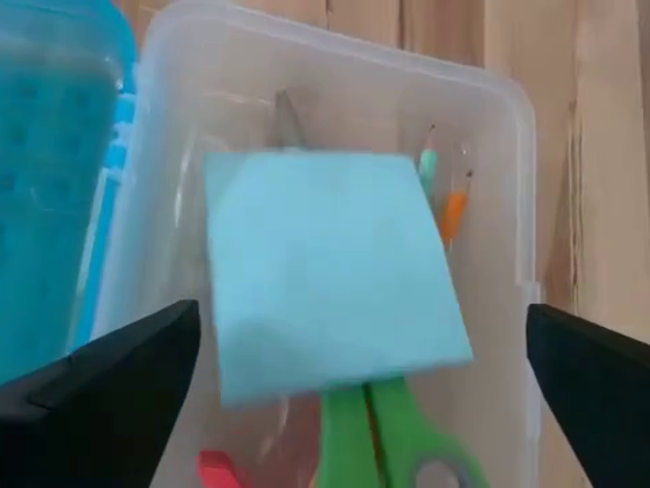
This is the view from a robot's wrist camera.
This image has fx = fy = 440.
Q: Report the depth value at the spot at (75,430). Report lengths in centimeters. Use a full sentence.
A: From the viewpoint of this photo, the spot at (75,430) is 6.1 centimeters away.
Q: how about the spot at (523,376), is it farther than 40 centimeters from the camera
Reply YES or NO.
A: NO
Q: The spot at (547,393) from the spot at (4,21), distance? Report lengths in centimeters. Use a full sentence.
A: Going straight from the spot at (547,393) to the spot at (4,21) covers 20.1 centimeters.
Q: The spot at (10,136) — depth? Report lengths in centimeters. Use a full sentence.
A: The spot at (10,136) sits 15.3 centimeters from the camera.
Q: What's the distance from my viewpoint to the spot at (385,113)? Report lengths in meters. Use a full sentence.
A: The distance from the camera to the spot at (385,113) is 0.185 meters.
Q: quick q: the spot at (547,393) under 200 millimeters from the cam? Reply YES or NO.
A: YES
